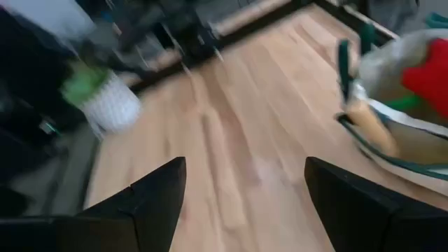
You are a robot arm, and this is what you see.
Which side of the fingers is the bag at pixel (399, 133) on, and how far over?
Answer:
right 15.9 centimeters
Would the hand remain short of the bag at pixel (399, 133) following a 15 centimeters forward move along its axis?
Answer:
no
